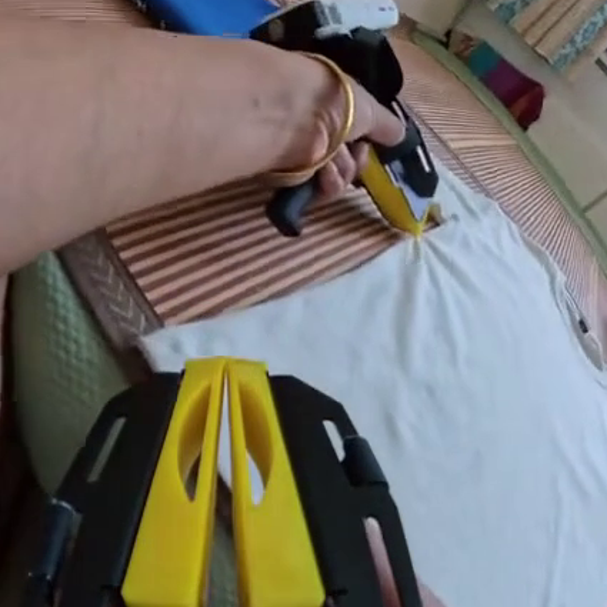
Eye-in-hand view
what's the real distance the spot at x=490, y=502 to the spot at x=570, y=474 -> Roughly 0.202 m
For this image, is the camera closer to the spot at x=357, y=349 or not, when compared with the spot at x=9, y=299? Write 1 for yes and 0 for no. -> 0
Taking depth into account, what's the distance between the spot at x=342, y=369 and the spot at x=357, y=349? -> Roughly 0.027 m
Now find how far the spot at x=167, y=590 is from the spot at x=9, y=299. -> Roughly 0.277 m
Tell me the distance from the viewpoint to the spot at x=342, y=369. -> Roughly 0.315 m
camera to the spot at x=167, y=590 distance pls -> Roughly 0.051 m
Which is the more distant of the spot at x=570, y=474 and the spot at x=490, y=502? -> The spot at x=570, y=474
